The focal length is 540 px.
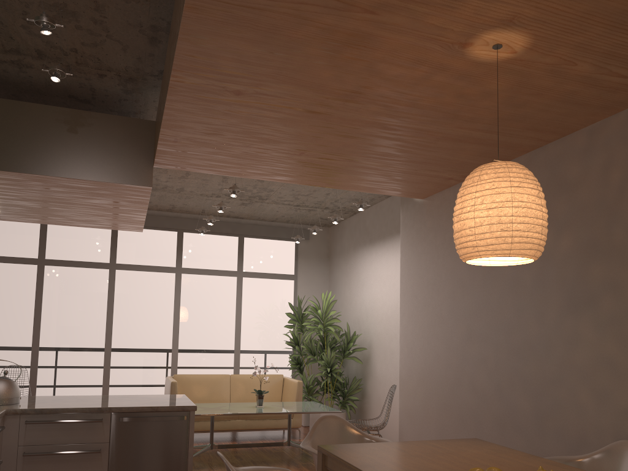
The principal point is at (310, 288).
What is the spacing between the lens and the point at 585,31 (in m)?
2.43

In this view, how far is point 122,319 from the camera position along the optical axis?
8545 millimetres

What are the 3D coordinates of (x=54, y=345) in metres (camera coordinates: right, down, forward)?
(-3.87, 0.87, 8.19)

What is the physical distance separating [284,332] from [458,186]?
518 centimetres

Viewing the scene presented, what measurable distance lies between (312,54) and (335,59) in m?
0.12

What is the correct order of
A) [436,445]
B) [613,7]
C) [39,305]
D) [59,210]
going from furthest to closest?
[39,305] > [59,210] > [436,445] > [613,7]

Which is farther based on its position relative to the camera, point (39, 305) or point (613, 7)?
point (39, 305)

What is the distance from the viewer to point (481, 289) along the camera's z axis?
4.43 m

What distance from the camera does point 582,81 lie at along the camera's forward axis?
2.90 meters

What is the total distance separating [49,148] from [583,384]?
4.25 meters

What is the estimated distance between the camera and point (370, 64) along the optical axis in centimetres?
276

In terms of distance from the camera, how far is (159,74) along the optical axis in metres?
4.19

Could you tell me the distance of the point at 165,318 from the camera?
8.76m

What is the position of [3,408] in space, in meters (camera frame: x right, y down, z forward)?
(-1.95, 0.77, 3.44)

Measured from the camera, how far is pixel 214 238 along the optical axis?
9.12 m

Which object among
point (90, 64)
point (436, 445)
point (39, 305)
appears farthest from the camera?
point (39, 305)

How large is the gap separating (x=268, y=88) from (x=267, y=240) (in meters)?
6.40

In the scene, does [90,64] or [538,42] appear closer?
[538,42]

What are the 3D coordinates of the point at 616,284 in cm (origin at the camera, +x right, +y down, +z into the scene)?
(182, -2, 322)

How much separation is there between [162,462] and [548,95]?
3.35 m

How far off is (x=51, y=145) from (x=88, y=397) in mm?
2007

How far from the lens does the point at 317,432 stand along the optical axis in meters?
3.64

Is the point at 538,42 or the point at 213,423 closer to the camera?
the point at 538,42
